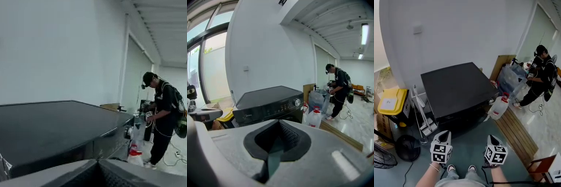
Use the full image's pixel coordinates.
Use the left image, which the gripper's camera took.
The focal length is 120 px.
[INFO] lens-to-machine at pixel 49,125 distance: 36.8cm.
[INFO] farther object (the point at 94,156 | the point at 22,48): The point at 22,48.
[INFO] the point at 7,119 observed depth: 36.0cm.
[INFO] the point at 177,156 vs the point at 12,110 closest: The point at 12,110.
[INFO] distance between the machine at pixel 49,125 and the point at 94,156: 17.0cm.
[INFO] depth at the point at 181,110: 156.2cm.
